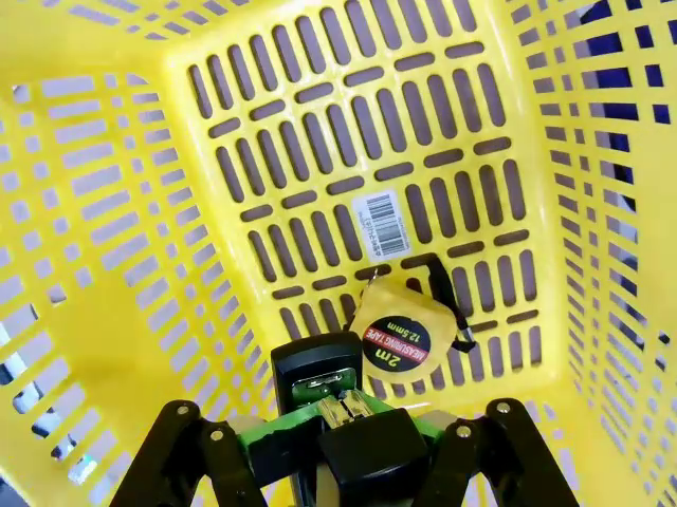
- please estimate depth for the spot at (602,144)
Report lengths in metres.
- Somewhere near 0.121 metres.
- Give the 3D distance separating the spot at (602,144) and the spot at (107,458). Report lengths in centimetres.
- Looks like 23.3 centimetres.
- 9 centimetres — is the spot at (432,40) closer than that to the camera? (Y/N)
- N.
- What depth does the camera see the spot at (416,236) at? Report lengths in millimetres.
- Approximately 213 millimetres.
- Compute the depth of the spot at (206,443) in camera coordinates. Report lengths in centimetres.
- It's 9.2 centimetres away.
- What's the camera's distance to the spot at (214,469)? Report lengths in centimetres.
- I'd estimate 8.2 centimetres.
